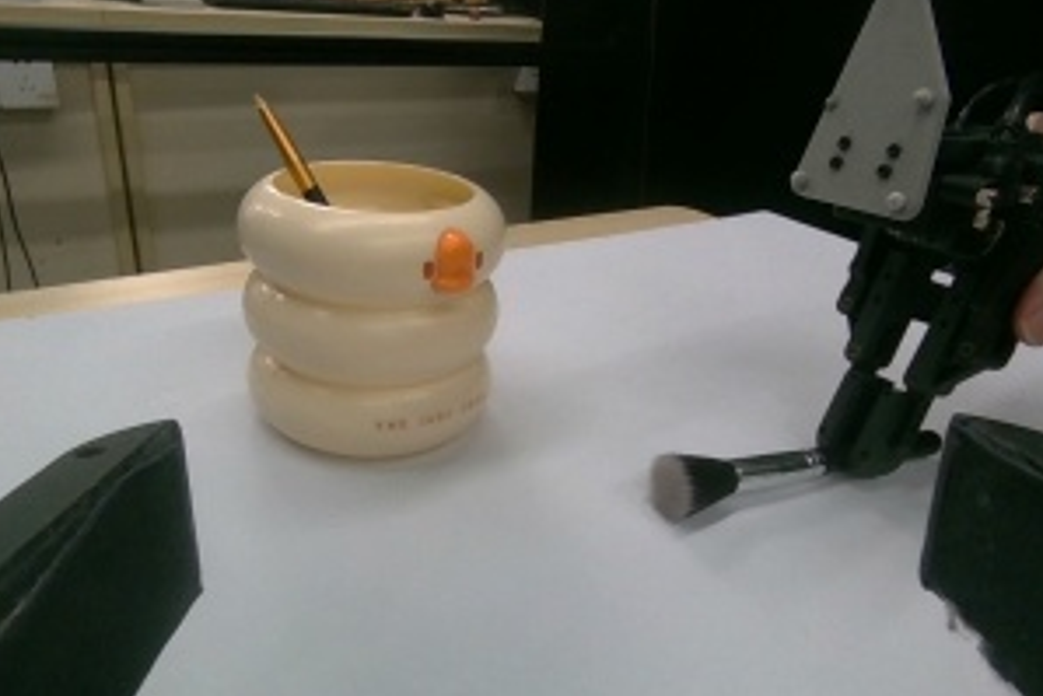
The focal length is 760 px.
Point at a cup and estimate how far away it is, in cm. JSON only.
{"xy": [372, 299], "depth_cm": 26.4}
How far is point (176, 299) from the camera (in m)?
0.42
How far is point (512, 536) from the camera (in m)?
0.27
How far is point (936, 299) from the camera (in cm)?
30.6
